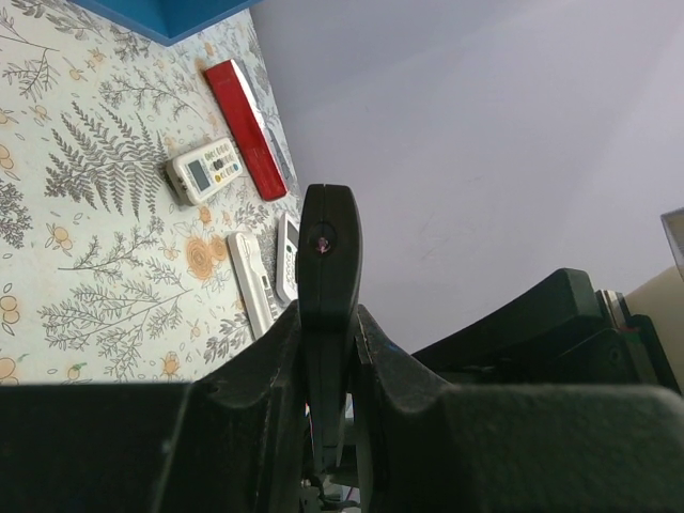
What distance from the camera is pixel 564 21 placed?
2.215 feet

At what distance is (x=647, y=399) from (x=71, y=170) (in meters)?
0.354

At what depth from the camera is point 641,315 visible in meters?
0.146

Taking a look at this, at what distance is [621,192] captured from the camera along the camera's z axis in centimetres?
68.3

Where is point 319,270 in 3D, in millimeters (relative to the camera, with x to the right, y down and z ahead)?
(-3, 2, 85)

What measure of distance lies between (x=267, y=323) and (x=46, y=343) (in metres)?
0.256

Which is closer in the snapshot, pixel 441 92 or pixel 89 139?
pixel 89 139

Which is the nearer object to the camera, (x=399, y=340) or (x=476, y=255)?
(x=476, y=255)

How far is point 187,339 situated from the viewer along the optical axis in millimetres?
377

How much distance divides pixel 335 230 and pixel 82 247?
27.4cm

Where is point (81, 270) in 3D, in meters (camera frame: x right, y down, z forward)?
(-0.176, 0.007, 0.290)

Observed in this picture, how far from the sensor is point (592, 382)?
147 mm

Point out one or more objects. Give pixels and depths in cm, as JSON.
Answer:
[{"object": "remote control", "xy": [329, 257], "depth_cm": 8.6}]

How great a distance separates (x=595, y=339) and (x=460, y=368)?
0.175 ft

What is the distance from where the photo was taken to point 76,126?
31.7 centimetres

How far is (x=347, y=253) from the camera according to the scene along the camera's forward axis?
3.39 inches

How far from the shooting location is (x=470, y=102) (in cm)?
72.9

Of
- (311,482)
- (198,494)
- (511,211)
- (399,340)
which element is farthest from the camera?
(399,340)
